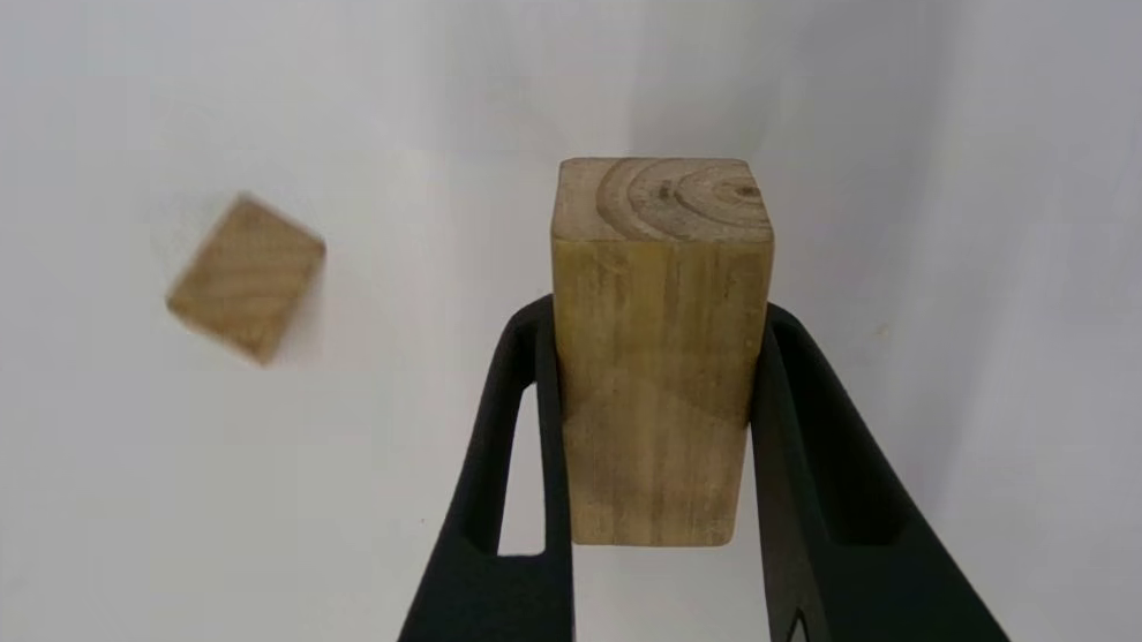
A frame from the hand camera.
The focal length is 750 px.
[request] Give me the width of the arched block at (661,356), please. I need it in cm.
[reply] 2.9 centimeters
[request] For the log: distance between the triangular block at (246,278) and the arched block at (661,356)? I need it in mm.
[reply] 129 millimeters
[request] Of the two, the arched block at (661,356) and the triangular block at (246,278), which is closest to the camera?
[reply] the arched block
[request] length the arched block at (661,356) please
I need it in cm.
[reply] 6.5 centimeters
